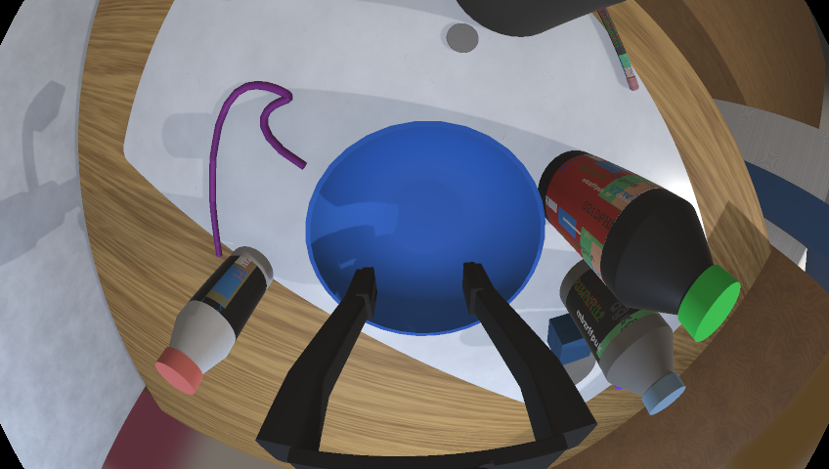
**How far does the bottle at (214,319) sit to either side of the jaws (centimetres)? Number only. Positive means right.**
-12.9

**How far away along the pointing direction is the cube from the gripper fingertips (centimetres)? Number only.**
1.0

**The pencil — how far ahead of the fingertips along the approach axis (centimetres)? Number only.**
3.0

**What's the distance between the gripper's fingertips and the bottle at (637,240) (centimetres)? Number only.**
12.4

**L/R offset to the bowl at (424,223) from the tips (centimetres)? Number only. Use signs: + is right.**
+0.5

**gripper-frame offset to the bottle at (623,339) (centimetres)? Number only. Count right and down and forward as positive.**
[+13.4, +2.4, -4.8]

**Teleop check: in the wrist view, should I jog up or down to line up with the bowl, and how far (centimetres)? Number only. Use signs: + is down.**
-2.1

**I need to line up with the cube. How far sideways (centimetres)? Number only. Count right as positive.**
+13.5

